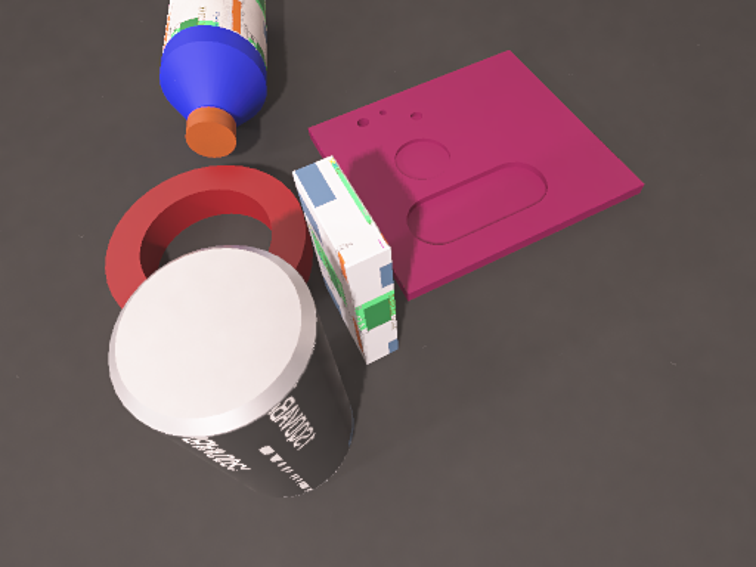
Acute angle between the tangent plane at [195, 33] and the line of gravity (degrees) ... 88
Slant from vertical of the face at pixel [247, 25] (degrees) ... 36
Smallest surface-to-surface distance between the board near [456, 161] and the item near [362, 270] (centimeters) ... 1.9
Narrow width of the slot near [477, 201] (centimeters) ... 3.7
